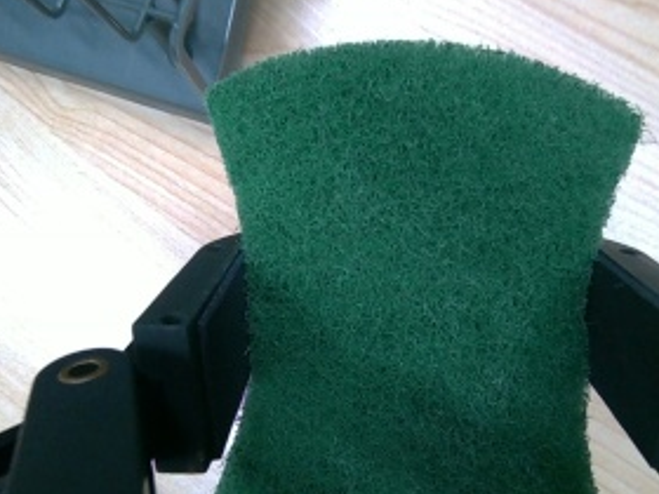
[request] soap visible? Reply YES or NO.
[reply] NO
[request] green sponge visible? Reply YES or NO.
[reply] YES
